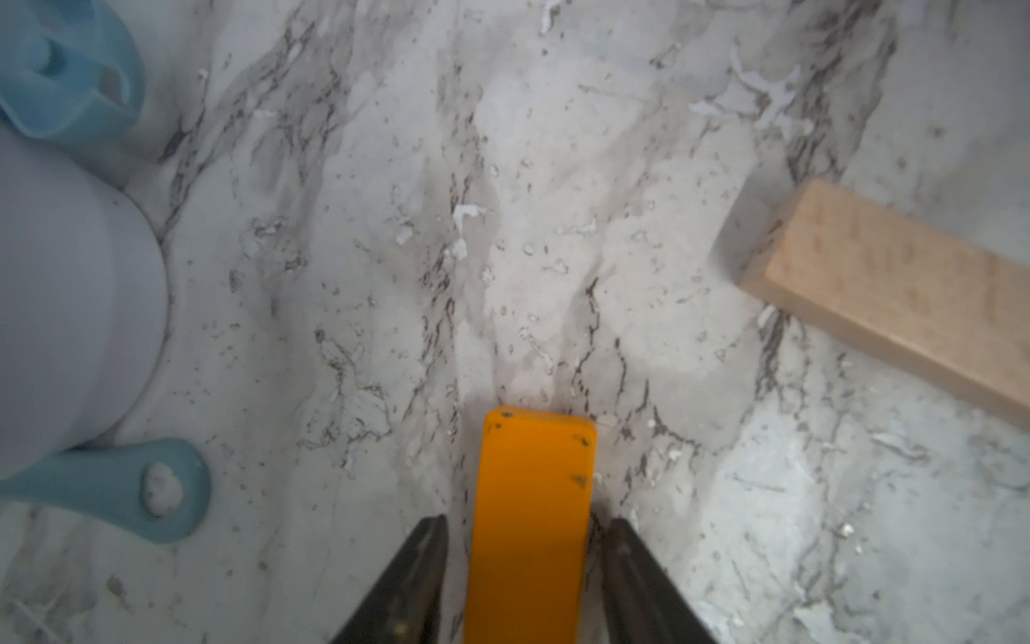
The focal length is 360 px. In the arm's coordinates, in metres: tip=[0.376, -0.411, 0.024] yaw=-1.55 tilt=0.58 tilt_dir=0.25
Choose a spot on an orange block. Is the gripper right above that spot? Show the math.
Orange block: at (532, 502)
Going straight down, the gripper lands at: (520, 532)
Offset right in the picture ≈ 0.005 m
Offset up in the picture ≈ 0.013 m
Picture right, in the arm's axes = (cos(yaw), sin(yaw)) = (cos(-1.55), sin(-1.55)) = (0.021, -1.000)
Picture up, in the arm's axes = (-sin(yaw), cos(yaw)) = (1.000, 0.021)
Move = offset right · picture right + offset up · picture up = 0.005 · (0.021, -1.000) + 0.013 · (1.000, 0.021) = (0.013, -0.005) m
New position = tip + move = (0.376, -0.411) + (0.013, -0.005) = (0.389, -0.416) m
Distance to move = √(0.013² + (-0.005)²) = 0.014 m
Lined up (within 0.02 m)? 0.014 < 0.02, so yes
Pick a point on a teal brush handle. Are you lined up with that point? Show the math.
Teal brush handle: at (140, 484)
Going straight down, the gripper lands at: (520, 532)
Offset right in the picture ≈ -0.128 m
Offset up in the picture ≈ 0.005 m
Picture right, in the arm's axes = (cos(yaw), sin(yaw)) = (cos(-1.55), sin(-1.55)) = (0.021, -1.000)
Picture up, in the arm's axes = (-sin(yaw), cos(yaw)) = (1.000, 0.021)
Move = offset right · picture right + offset up · picture up = -0.128 · (0.021, -1.000) + 0.005 · (1.000, 0.021) = (0.002, 0.128) m
New position = tip + move = (0.376, -0.411) + (0.002, 0.128) = (0.378, -0.283) m
Distance to move = √(0.002² + 0.128²) = 0.128 m
Lined up (within 0.02 m)? 0.128 ≥ 0.02, so no
